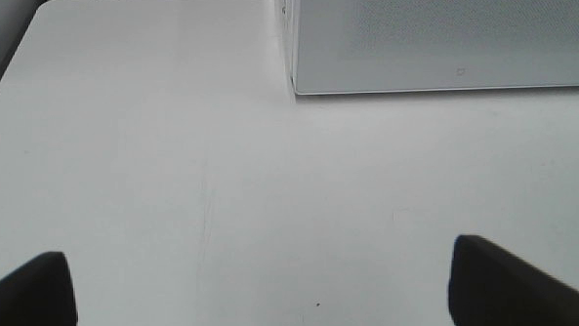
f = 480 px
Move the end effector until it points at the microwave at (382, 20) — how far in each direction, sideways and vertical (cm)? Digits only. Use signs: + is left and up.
[-11.8, 3.4]
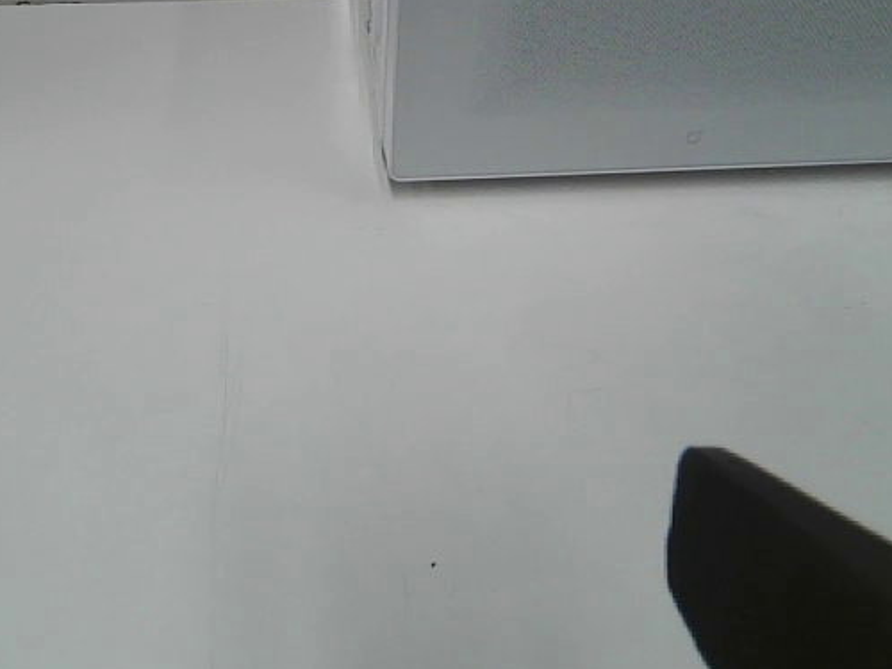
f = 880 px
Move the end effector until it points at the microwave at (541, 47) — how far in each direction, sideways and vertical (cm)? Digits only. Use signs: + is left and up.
[-11.8, 3.7]
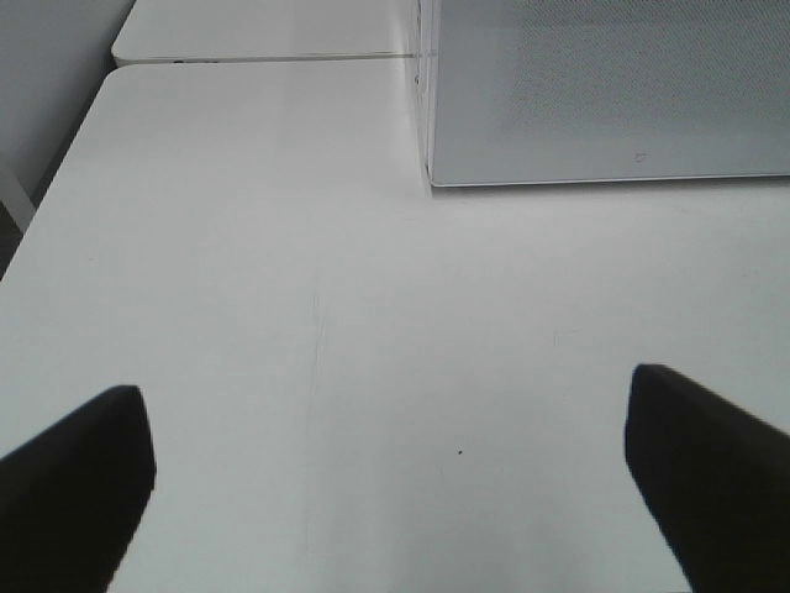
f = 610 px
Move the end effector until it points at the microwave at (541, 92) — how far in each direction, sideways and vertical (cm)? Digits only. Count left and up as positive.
[-11.8, 3.4]
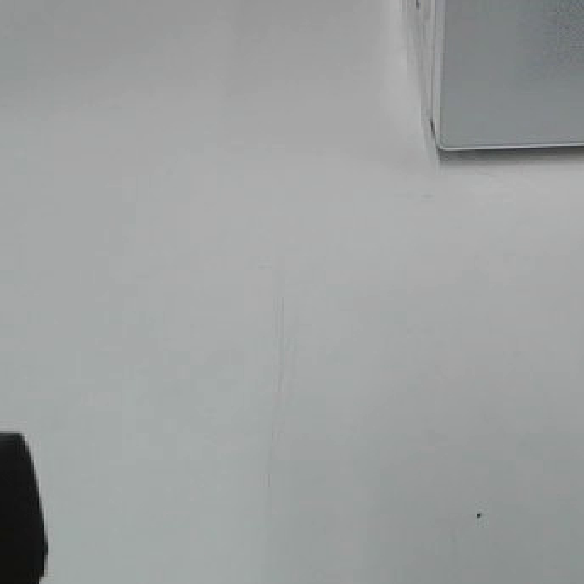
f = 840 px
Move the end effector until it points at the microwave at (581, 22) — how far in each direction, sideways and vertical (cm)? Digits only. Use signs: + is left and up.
[-11.9, 3.7]
